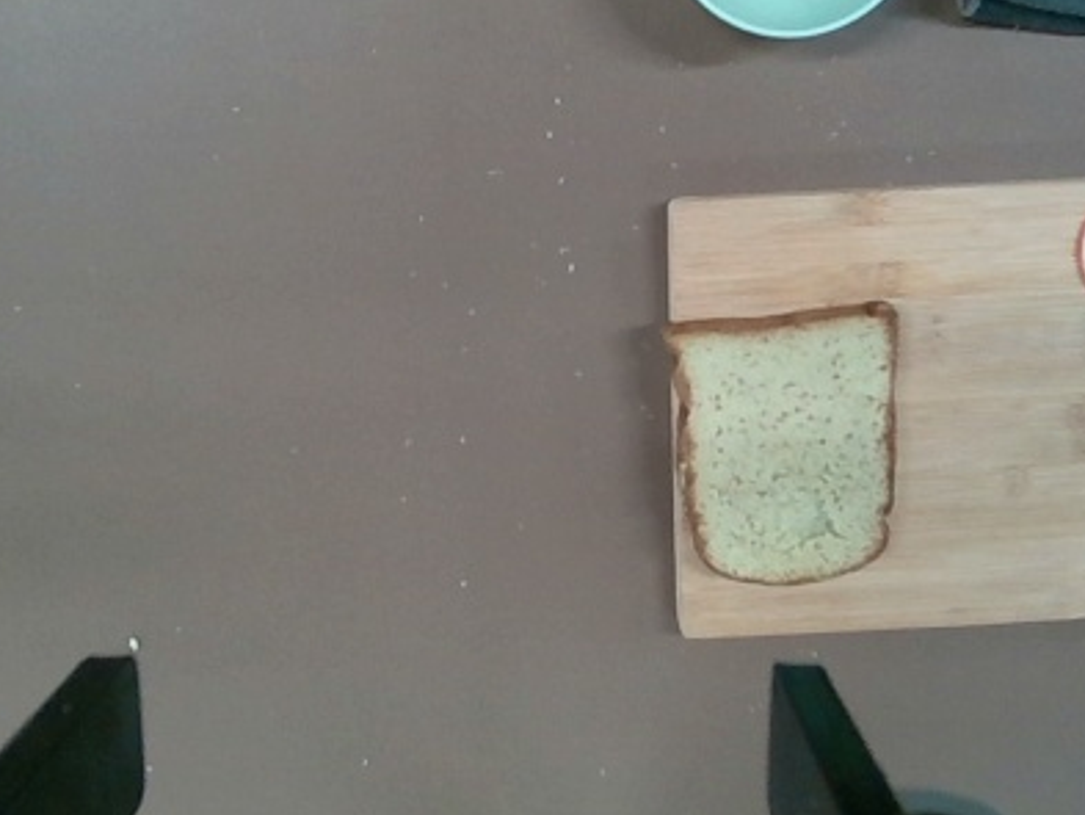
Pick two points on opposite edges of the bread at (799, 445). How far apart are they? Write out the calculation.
Actual size ≈ 10.8 cm
Edge pixels: (677, 457), (891, 437)
Size in pixels = √((891 - 677)² + (457 - 437)²) = 215 px
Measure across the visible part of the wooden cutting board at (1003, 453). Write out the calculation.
Actual size ≈ 23.5 cm
Edge pixels: (991, 187), (1011, 620)
Size in pixels = √((1011 - 991)² + (620 - 187)²) = 433 px
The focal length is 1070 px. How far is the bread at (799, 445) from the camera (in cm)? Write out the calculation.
Depth = focal length × actual size / size in pixels = 1070 × 10.8 / 215 = 53.7 cm
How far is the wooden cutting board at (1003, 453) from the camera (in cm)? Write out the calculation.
Depth = focal length × actual size / size in pixels = 1070 × 23.5 / 433 = 58.1 cm
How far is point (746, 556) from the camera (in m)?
0.55
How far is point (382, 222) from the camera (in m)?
0.54
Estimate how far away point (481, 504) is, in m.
0.57
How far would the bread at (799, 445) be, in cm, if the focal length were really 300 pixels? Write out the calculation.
Depth = focal length × actual size / size in pixels = 300 × 10.8 / 215 = 15.1 cm
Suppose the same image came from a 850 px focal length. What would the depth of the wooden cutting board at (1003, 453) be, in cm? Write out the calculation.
Depth = focal length × actual size / size in pixels = 850 × 23.5 / 433 = 46.1 cm
